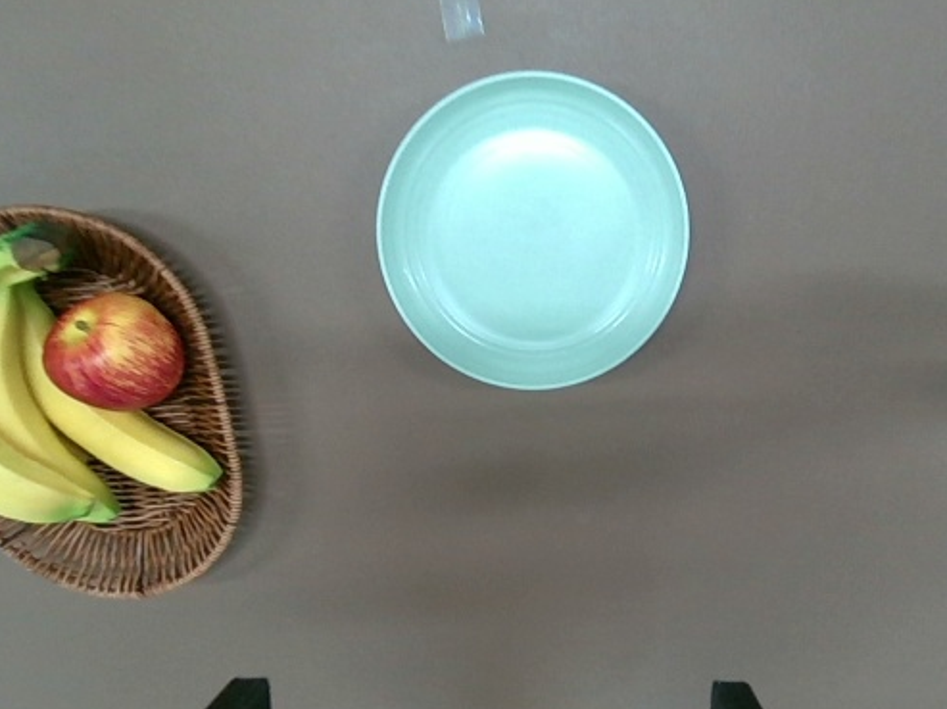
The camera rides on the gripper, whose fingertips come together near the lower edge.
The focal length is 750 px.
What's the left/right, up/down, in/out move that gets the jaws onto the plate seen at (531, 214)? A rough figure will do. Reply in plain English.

Move 0 cm right, 16 cm up and 34 cm forward.

